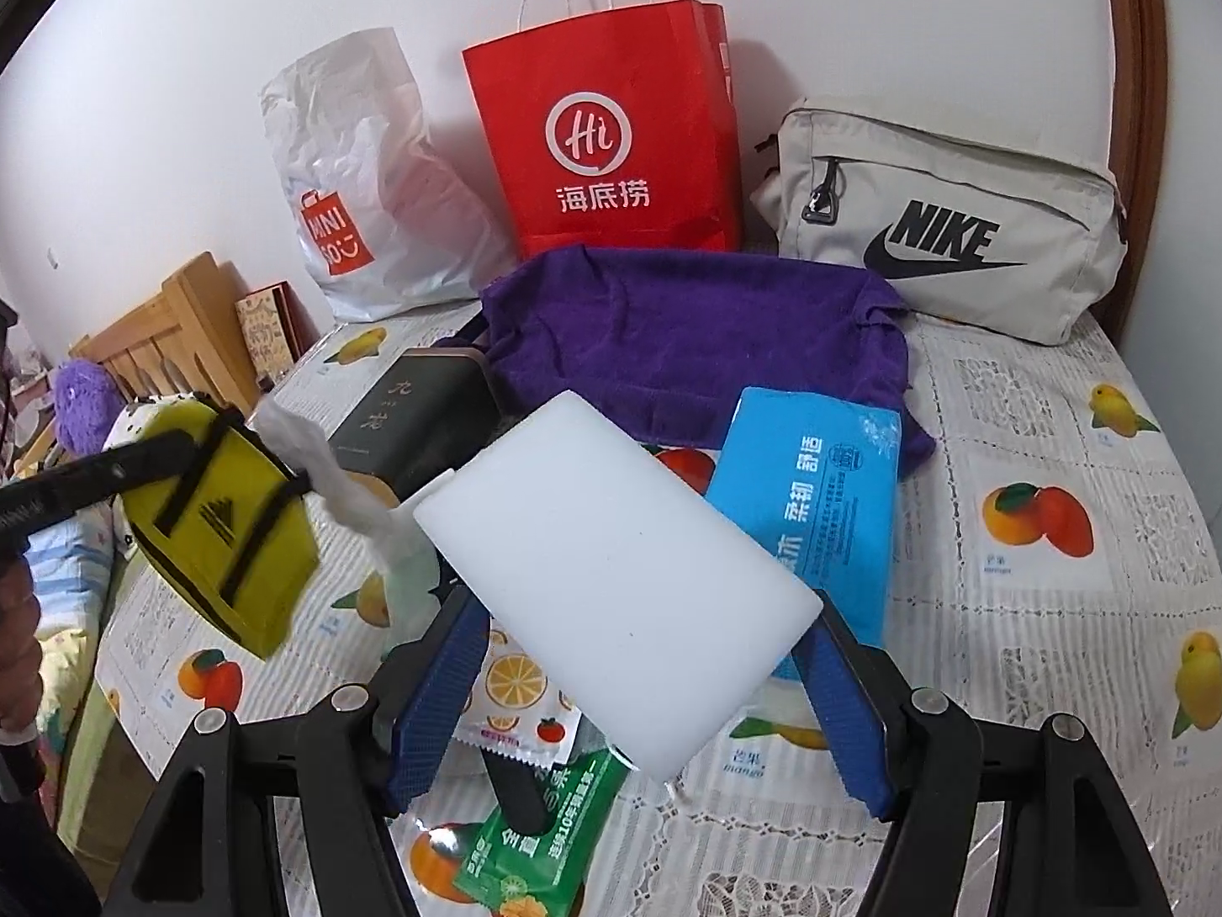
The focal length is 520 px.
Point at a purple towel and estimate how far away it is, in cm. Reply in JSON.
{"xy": [659, 335], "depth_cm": 41.5}
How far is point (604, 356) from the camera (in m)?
0.403
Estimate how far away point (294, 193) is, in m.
0.408
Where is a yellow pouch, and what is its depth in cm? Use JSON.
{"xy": [234, 543], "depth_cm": 17.0}
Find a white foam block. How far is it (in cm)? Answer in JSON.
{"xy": [645, 604], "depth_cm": 9.6}
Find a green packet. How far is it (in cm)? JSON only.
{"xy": [524, 877], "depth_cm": 16.1}
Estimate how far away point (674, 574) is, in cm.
9.9
